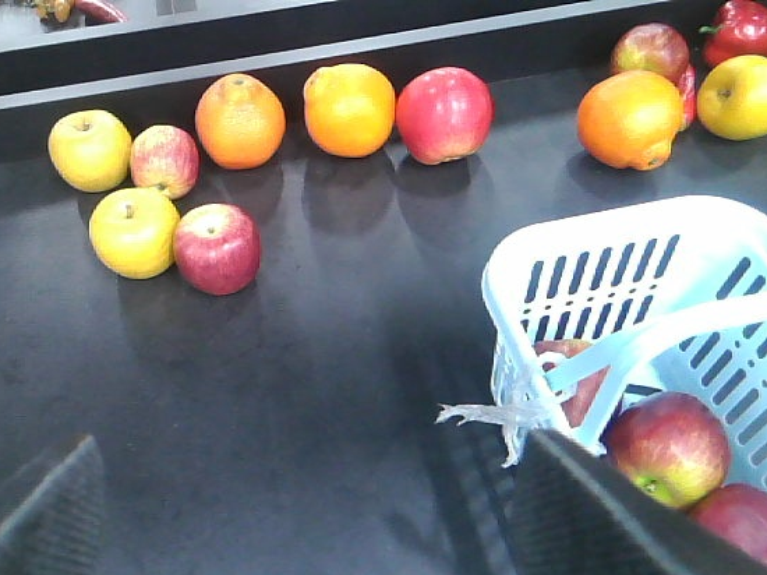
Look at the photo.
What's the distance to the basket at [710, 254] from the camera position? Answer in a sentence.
The range from the camera to the basket at [710, 254] is 19.0 inches.
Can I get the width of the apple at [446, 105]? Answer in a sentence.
The real-world width of the apple at [446, 105] is close to 3.6 inches.
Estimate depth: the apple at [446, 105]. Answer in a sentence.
The apple at [446, 105] appears at a camera distance of 25.8 inches.
